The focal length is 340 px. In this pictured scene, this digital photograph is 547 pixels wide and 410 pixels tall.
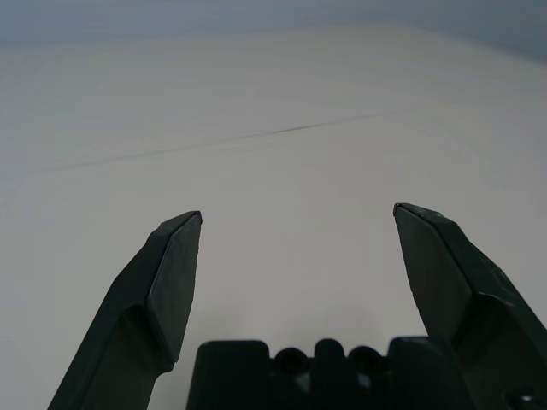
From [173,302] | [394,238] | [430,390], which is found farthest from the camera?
[394,238]

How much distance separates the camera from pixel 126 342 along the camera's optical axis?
0.243 feet

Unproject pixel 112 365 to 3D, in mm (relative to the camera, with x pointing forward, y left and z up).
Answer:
(69, 34, -32)

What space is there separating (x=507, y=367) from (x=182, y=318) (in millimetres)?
81

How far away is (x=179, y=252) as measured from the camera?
0.334ft

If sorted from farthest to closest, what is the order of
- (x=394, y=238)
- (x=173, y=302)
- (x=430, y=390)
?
1. (x=394, y=238)
2. (x=173, y=302)
3. (x=430, y=390)

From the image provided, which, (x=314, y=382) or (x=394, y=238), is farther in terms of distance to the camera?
(x=394, y=238)

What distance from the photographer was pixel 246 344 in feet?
0.21

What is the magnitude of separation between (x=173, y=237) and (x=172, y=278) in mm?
13

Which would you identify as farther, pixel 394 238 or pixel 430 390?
pixel 394 238

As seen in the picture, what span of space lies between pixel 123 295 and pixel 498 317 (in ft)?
0.28

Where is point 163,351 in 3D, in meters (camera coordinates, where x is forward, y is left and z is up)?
(0.086, 0.029, -0.037)

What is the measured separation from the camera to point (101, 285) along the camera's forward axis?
23.4cm

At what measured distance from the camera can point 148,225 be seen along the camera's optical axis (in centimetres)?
28.6

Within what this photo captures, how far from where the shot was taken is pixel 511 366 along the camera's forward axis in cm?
6.8

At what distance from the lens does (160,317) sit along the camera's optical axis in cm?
8.2

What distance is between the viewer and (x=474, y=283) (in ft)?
0.25

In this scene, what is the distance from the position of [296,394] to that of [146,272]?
4.8cm

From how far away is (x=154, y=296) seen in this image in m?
0.08

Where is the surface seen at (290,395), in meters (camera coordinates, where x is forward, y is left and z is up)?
(0.056, -0.002, -0.032)
